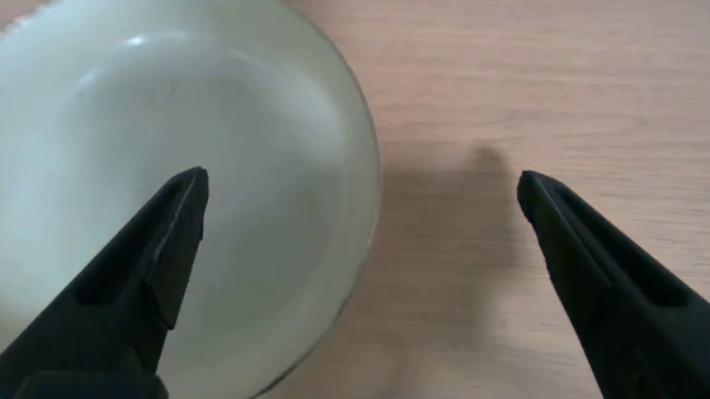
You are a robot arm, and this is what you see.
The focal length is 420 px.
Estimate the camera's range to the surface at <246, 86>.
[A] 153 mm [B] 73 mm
A
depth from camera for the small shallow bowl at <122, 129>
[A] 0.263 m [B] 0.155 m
B
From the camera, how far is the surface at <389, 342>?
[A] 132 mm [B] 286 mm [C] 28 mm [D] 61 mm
A
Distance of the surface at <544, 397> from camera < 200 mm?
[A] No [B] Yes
B
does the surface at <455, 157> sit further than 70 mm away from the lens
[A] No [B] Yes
B
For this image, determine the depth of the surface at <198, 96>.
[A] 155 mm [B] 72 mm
A
